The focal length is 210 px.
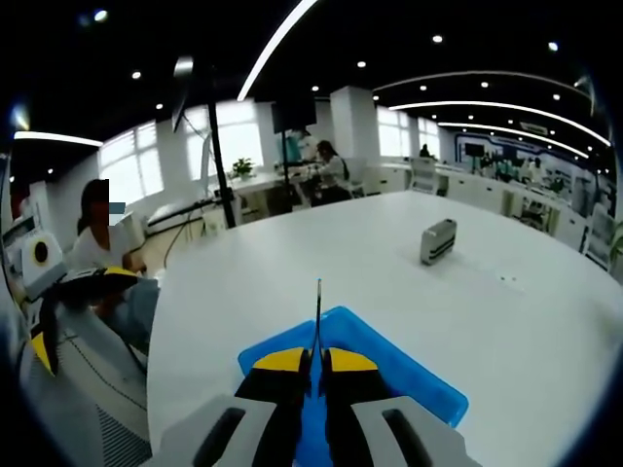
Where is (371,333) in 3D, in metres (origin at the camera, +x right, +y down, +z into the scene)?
(0.053, 0.078, 0.175)

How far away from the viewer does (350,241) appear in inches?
18.87

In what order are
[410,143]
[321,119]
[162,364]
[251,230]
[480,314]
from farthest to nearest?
[410,143] → [321,119] → [251,230] → [480,314] → [162,364]

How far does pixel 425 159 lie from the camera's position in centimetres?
233.5

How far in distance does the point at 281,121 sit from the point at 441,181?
2202mm

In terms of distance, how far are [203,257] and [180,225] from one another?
4.121 metres

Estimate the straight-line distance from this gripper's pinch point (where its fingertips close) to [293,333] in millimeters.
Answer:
69

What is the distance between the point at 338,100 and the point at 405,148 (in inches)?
109.51

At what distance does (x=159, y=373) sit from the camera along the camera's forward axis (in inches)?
6.77

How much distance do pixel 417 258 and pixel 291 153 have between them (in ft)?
5.325

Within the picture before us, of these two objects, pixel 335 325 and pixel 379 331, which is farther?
pixel 379 331

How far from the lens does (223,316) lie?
0.918 feet

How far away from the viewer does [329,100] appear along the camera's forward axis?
3979 millimetres

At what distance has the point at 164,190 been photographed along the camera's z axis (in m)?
3.241

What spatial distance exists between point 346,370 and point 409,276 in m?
0.299

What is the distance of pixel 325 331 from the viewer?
20.7cm

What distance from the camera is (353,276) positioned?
0.352 metres

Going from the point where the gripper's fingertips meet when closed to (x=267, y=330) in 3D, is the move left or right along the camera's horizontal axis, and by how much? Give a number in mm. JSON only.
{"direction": "left", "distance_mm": 67}

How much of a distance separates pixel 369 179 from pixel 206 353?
4.044m

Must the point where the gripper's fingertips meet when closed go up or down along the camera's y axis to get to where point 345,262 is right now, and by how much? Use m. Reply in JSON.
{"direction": "up", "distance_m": 0.037}

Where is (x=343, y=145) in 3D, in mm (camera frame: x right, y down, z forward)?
(597, -2171, 3864)

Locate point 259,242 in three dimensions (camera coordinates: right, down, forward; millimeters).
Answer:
(-143, -18, 522)

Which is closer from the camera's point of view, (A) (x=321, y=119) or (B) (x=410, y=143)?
(A) (x=321, y=119)

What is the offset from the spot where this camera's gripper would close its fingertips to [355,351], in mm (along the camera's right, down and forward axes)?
(40, 48, 73)

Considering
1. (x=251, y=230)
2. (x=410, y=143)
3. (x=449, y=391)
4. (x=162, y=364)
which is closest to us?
(x=449, y=391)

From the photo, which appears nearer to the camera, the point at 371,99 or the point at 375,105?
the point at 371,99

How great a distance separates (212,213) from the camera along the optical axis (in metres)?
0.572
